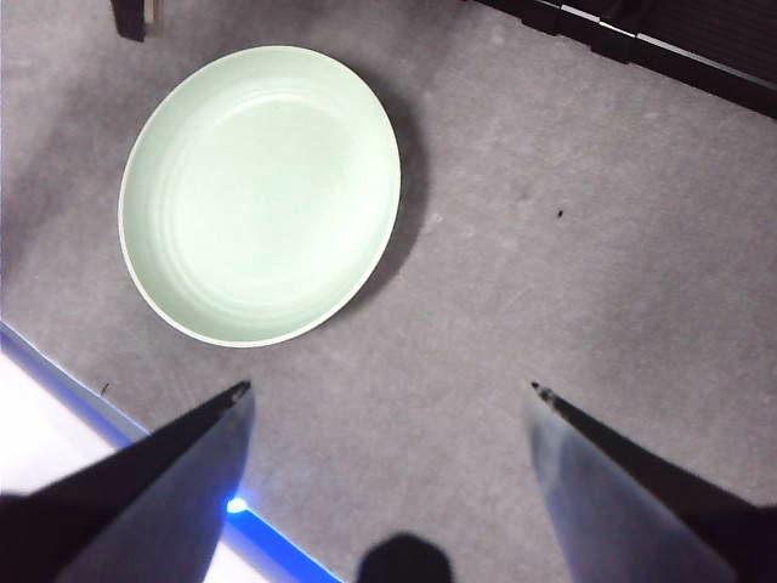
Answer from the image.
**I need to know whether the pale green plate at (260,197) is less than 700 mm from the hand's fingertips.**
Yes

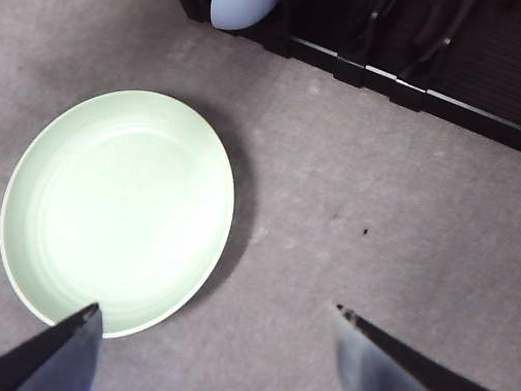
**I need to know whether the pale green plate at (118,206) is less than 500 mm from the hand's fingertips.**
Yes

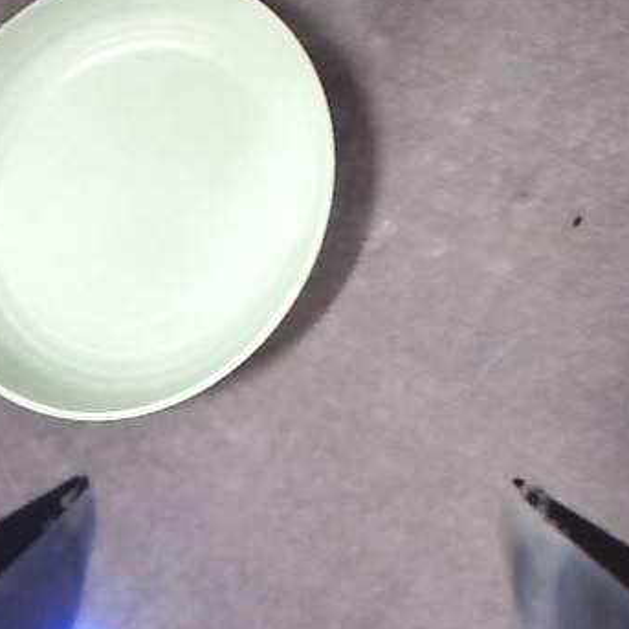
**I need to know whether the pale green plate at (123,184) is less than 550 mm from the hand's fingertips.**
Yes

